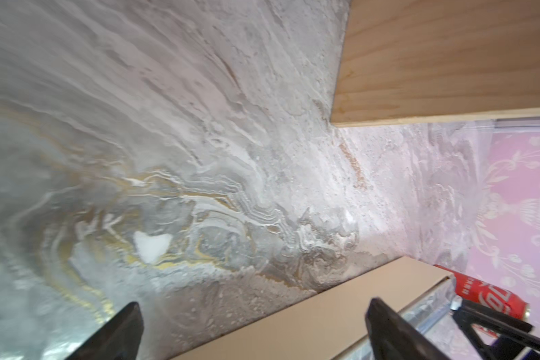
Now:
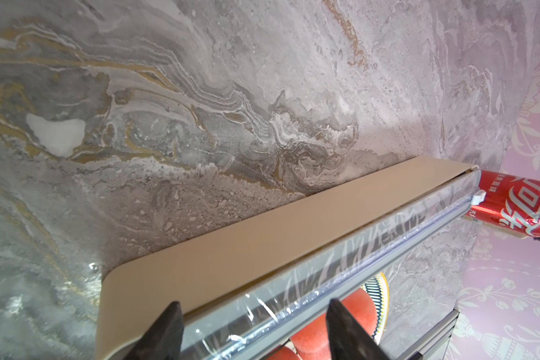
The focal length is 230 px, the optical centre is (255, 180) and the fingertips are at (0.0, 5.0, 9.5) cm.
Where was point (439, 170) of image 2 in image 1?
[422, 274]
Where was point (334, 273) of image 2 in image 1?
out of view
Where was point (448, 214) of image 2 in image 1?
[435, 318]
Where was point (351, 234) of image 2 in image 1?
[362, 341]
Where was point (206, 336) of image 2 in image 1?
out of view
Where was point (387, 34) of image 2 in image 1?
[380, 165]
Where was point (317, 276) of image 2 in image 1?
out of view
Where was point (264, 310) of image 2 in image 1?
out of view
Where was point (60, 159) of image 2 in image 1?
[147, 266]
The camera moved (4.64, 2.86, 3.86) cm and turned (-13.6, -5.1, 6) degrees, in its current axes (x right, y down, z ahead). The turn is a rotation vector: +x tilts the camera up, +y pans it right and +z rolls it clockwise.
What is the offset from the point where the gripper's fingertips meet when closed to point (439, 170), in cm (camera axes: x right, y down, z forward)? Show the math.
Same point in image 1: (422, 274)
Lens distortion: small, but non-square pixels can throw off triangulation
Estimated depth ≈ 23.9 cm
Right of the camera = (x − centre x) × depth / focal length = (439 − 255) × 23.9 / 230 = 19.1 cm
Down from the camera = (y − centre y) × depth / focal length = (170 − 180) × 23.9 / 230 = -1.0 cm
Offset = (right, down, depth) − fingertips = (19.1, -1.0, 23.9) − (0.0, 5.0, 9.5) = (19.1, -6.0, 14.4) cm
Would closing now pinch that exact spot? no
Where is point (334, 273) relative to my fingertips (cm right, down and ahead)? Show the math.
Same point in image 1: out of view, so can't triangulate
Estimated depth ≈ 14.4 cm
Right of the camera ≈ 4.9 cm
Down from the camera ≈ 5.4 cm
Offset = (right, down, depth) − fingertips = (4.9, 5.4, 14.4) − (0.0, 5.0, 9.5) = (4.9, 0.4, 4.9) cm
Would closing now pinch that exact spot? no
